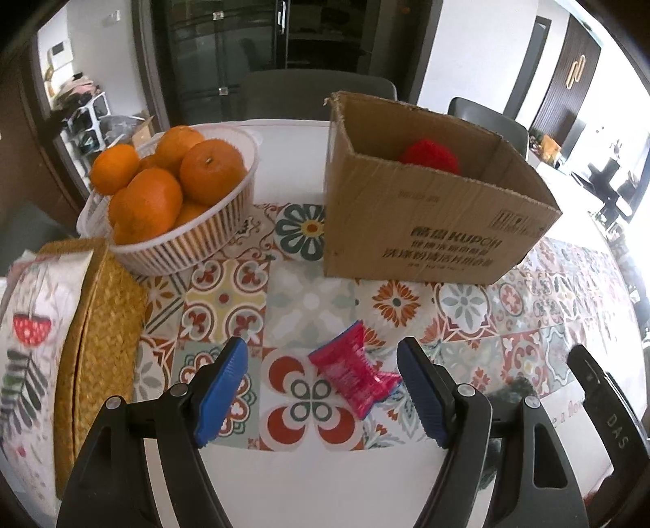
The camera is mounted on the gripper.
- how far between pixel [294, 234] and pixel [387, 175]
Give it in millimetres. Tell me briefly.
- ~170 millimetres
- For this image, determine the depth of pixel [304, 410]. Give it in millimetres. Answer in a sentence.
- Pixel [304, 410] sits about 200 millimetres away.
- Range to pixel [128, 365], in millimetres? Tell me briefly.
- Maybe 183 millimetres.
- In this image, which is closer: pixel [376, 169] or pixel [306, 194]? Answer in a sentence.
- Pixel [376, 169] is closer to the camera.
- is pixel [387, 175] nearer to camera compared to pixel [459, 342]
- Yes
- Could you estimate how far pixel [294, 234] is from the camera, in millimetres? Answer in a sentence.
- It's 301 millimetres away.
